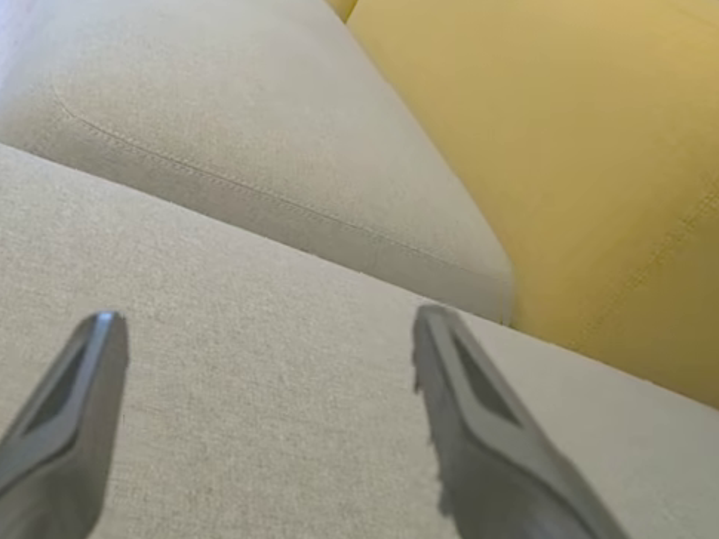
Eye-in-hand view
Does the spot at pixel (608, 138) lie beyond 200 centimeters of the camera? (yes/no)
no
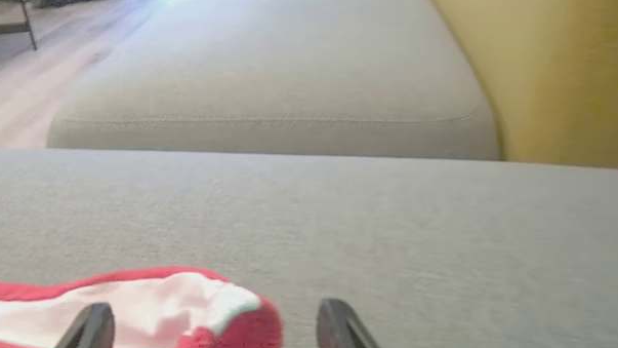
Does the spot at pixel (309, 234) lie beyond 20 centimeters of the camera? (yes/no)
yes
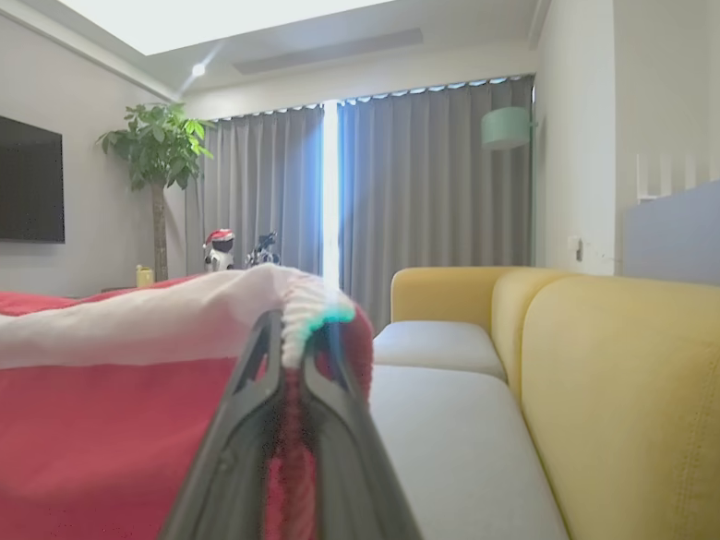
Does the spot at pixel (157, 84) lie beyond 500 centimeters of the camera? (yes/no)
no
